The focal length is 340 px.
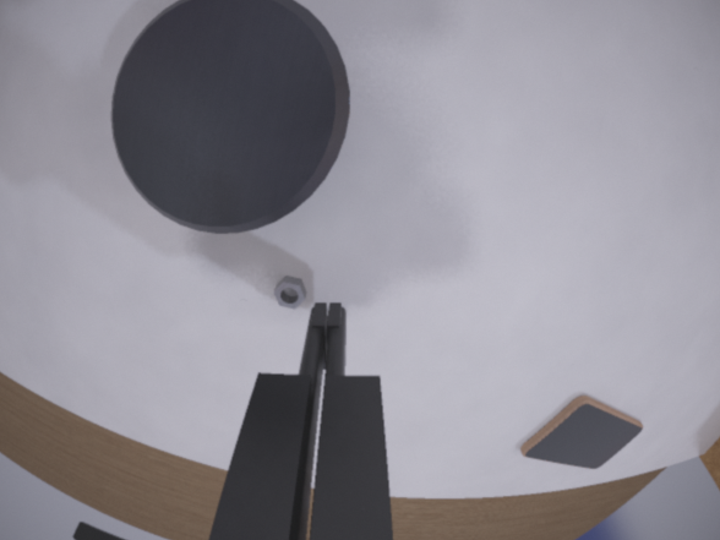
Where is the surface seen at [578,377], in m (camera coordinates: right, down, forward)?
(0.151, 0.073, 0.193)

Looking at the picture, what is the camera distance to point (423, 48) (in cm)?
11.1

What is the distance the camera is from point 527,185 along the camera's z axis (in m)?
0.137

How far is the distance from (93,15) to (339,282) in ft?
0.590

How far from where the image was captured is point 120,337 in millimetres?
170

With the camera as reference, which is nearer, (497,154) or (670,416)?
(497,154)

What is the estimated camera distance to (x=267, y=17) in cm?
7.7

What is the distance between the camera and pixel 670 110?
115 millimetres

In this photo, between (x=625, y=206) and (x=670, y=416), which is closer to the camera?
(x=625, y=206)

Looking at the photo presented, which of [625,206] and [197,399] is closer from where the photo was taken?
[625,206]

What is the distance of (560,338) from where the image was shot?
17.6 centimetres

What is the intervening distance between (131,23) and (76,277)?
0.463 ft

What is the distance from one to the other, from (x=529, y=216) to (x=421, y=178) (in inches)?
2.16

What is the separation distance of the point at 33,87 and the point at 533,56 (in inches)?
9.59

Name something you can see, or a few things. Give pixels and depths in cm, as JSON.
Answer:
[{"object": "nut", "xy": [290, 299], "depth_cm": 15.6}, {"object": "can", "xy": [230, 109], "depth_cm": 8.9}, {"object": "phone", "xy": [583, 435], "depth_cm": 21.5}]

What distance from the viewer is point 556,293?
0.162 meters

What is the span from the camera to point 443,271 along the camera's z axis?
0.154 meters

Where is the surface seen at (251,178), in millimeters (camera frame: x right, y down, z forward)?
(-33, -28, 99)
